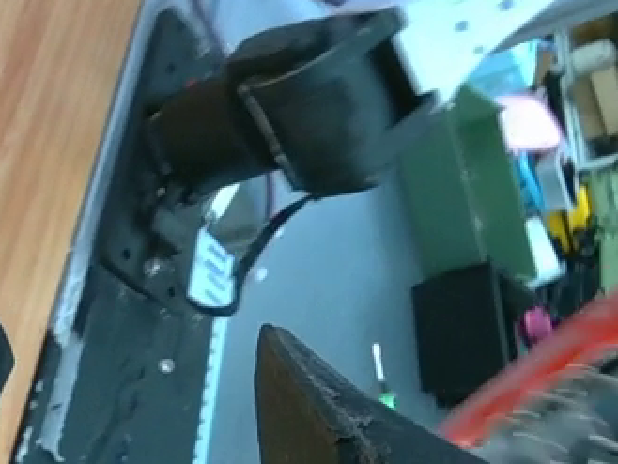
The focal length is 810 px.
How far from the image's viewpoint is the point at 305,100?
15.55 inches

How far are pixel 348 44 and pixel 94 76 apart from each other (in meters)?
0.149

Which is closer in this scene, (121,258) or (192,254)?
(121,258)

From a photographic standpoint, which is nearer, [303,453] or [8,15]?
[303,453]

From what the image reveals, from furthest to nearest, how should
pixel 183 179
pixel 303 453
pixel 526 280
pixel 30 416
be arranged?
pixel 526 280, pixel 183 179, pixel 30 416, pixel 303 453

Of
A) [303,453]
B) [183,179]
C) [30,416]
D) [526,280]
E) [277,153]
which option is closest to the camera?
[303,453]

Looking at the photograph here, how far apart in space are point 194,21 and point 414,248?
1.198ft

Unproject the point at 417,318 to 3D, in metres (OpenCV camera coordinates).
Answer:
(0.095, 0.079, 0.780)

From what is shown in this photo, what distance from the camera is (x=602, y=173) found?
456.7 centimetres

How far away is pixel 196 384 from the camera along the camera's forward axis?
17.95 inches

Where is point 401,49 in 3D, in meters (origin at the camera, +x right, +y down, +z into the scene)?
(0.042, -0.088, 0.411)

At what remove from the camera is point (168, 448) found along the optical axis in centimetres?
42.2

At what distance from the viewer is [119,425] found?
393mm

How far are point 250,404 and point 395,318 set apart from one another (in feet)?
0.868

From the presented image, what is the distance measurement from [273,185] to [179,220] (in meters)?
0.112

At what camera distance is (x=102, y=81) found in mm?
453

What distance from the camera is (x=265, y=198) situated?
1.837 feet

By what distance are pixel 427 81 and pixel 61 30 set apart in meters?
0.194

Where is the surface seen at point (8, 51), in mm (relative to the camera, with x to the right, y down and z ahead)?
(-150, -91, 389)

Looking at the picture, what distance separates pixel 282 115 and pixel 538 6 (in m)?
0.149

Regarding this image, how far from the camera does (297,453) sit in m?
0.115

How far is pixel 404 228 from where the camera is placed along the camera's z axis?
0.825 meters

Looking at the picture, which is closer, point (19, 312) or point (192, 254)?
point (19, 312)
